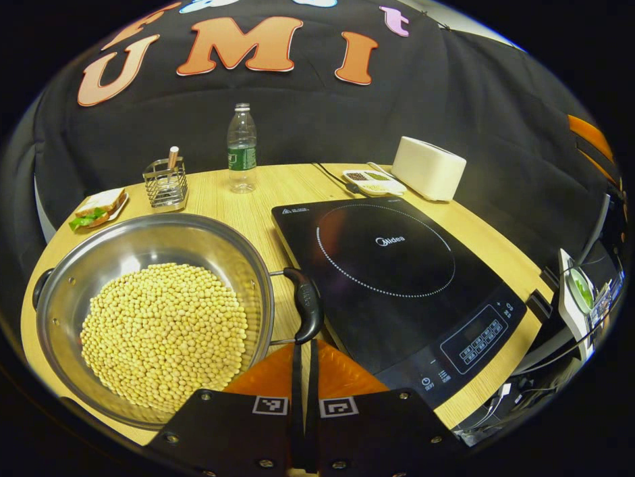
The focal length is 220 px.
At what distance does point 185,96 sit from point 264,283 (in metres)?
0.696

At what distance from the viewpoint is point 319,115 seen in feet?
2.112

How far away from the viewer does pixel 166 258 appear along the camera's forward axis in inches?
9.15

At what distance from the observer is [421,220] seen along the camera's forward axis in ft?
1.086

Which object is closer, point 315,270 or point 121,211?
point 315,270

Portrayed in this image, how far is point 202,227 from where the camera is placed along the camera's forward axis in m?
0.224

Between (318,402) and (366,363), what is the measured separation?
3.52 inches

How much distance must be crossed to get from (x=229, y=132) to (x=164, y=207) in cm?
22.7

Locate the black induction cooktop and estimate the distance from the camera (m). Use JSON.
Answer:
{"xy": [392, 278], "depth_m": 0.219}

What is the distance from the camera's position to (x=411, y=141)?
534 millimetres

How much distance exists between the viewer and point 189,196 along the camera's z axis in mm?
432

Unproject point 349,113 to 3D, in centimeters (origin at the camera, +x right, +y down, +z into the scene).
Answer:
(12.5, -52.2, 67.2)

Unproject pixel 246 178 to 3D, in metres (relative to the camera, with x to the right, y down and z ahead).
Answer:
(-0.157, -0.152, 0.447)

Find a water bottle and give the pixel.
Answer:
(241,149)

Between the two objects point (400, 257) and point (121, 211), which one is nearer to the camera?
point (400, 257)

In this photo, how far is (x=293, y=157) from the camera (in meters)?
0.719

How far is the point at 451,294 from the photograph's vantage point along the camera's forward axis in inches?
8.05

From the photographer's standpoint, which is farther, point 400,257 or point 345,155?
point 345,155

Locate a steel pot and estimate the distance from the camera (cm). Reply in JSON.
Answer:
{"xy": [142, 250], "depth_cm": 22.1}

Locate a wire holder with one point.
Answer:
(166, 184)

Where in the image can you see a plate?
(119, 205)

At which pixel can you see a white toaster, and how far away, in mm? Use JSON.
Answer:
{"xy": [429, 167], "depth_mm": 488}

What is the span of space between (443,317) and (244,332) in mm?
197
